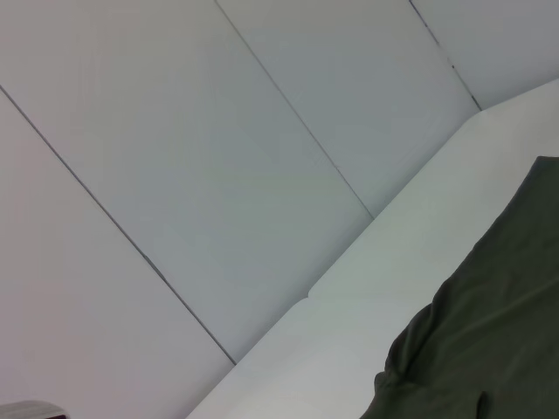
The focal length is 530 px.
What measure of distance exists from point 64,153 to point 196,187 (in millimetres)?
202

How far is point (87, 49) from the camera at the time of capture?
2.625 feet

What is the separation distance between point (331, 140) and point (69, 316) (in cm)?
54.5

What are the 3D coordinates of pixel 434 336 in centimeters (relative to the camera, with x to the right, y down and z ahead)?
(14.9, 12.4, 52.9)

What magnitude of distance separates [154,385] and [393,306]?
390 mm

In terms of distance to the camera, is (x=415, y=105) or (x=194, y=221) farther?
(x=415, y=105)

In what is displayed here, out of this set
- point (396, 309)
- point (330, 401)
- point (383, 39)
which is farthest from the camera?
point (383, 39)

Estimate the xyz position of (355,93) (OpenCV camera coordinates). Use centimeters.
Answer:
(13.8, -23.1, 103.8)

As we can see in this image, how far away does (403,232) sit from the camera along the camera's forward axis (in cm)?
85.2

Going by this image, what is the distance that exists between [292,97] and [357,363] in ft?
1.758

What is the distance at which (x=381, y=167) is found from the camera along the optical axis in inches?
41.55

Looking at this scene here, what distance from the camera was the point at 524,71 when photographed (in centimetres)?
105.6

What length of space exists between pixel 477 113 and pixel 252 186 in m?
0.576

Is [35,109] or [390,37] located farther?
[390,37]

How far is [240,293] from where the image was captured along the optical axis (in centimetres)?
88.6

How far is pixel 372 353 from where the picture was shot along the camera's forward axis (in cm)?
59.7

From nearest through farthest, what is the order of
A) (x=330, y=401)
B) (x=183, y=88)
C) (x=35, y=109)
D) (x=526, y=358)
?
1. (x=526, y=358)
2. (x=330, y=401)
3. (x=35, y=109)
4. (x=183, y=88)

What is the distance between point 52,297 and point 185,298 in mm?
193

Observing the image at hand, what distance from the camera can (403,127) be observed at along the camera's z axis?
1.092m

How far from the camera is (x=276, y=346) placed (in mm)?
798

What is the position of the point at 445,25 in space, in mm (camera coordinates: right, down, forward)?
(332, -383, 1099)

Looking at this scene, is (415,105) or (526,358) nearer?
(526,358)

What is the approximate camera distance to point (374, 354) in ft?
1.940
